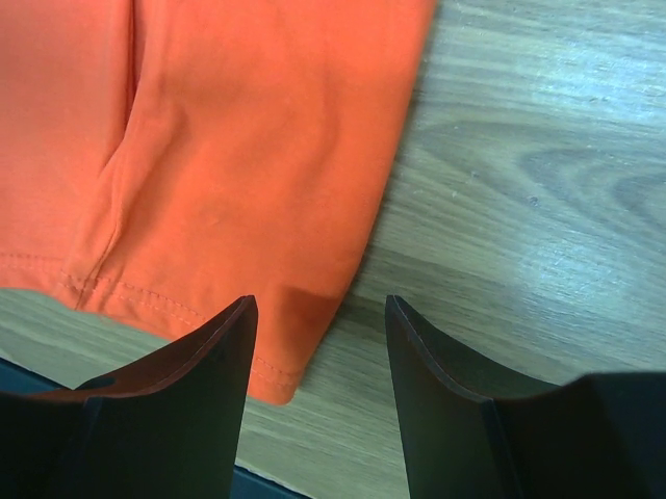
true distance pixel (368, 87) to pixel (3, 102) = 16.7 centimetres
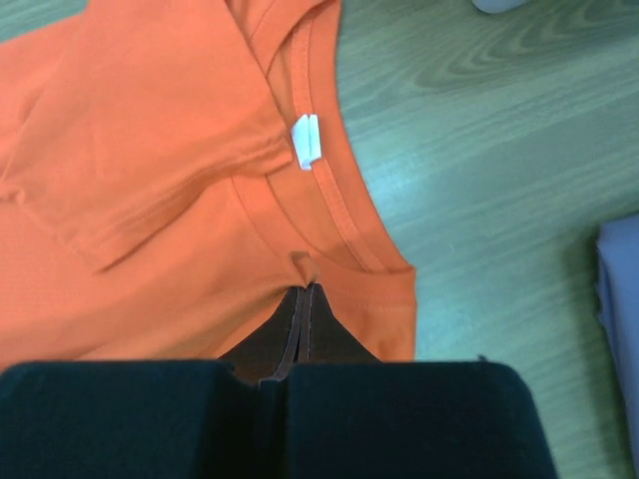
true distance pixel (547, 407) to pixel (46, 61) = 39.7 centimetres
